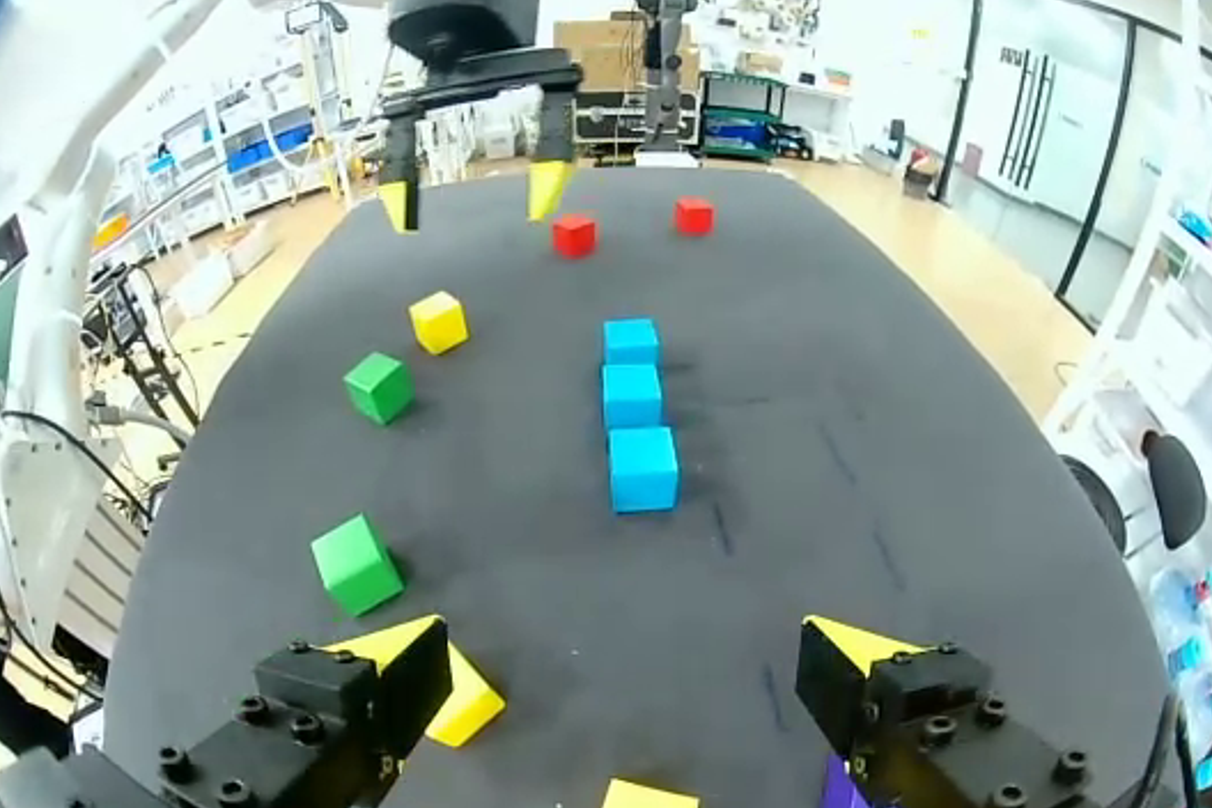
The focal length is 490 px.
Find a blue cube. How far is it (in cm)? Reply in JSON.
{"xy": [643, 457], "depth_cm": 22.6}
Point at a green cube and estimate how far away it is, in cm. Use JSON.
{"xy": [359, 575], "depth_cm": 17.9}
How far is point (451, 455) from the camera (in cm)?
26.1
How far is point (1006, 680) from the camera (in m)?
0.173
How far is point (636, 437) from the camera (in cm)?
23.5
